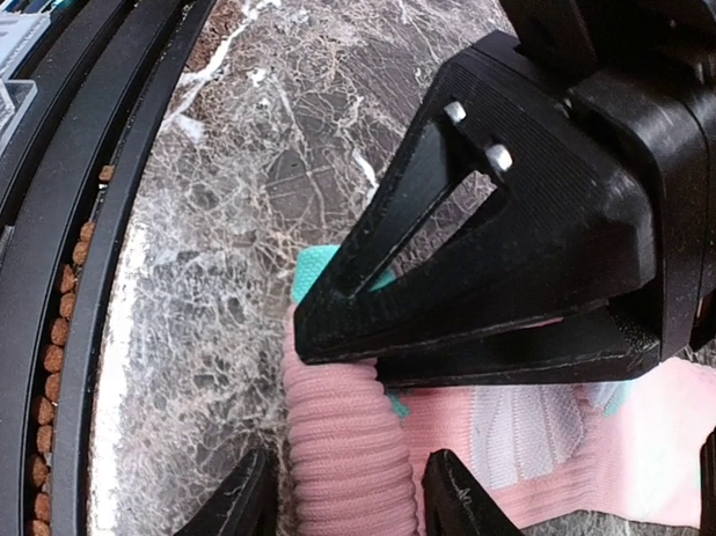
The range from the camera to point (143, 421) is 90 millimeters.
In camera coordinates, point (223, 237) has a depth of 119 millimeters.
Looking at point (260, 68) and point (540, 420), what sits nearer the lens is point (540, 420).
